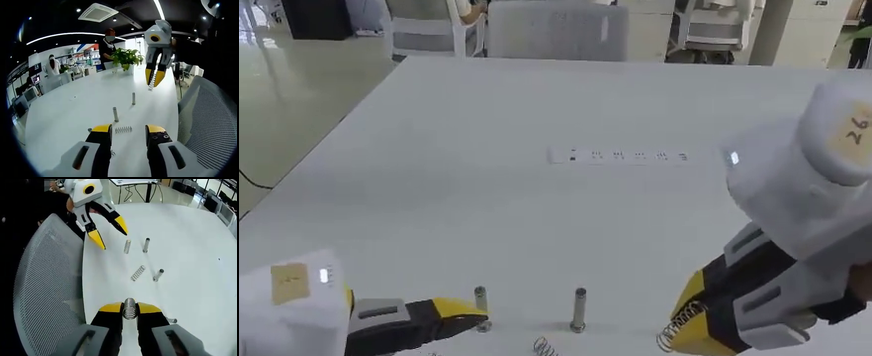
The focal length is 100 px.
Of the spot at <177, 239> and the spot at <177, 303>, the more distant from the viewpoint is the spot at <177, 239>.
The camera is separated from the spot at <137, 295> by 25.2 centimetres.
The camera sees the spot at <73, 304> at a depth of 25.1 centimetres.
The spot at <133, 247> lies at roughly 34.2 centimetres from the camera.
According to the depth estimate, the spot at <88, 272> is 30.0 centimetres from the camera.
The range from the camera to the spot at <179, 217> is 46.0 centimetres.
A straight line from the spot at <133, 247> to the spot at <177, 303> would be 24.1 centimetres long.
